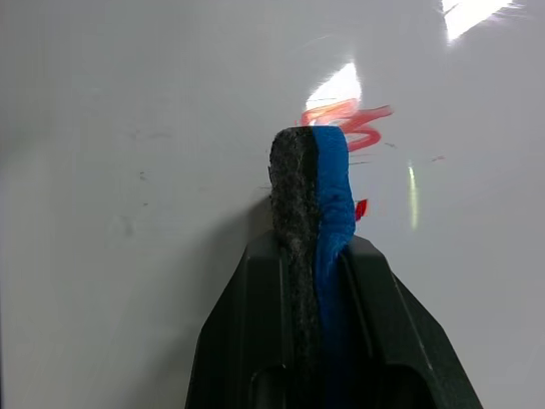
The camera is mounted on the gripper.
Q: The spot at (73, 363) and the spot at (92, 228): distance?
[1] 6.3 cm
[2] 3.5 cm
A: 2
Q: I need to know which is nearer the camera, the spot at (220, 335) or the spot at (382, 149).
[1] the spot at (382, 149)
[2] the spot at (220, 335)
A: 2
Q: How far does the camera sit from the spot at (324, 312)?
[1] 3.4 cm
[2] 7.0 cm
[3] 2.4 cm
[4] 4.9 cm
A: 2
Q: In this picture, how far from the camera is the spot at (165, 122)?
[1] 11.8 cm
[2] 22.5 cm
A: 1
Q: depth of the spot at (73, 363)
[1] 3.4 cm
[2] 9.9 cm
[3] 5.8 cm
[4] 2.0 cm
A: 2
Q: Range to the spot at (92, 228)?
[1] 5.6 cm
[2] 10.8 cm
A: 2
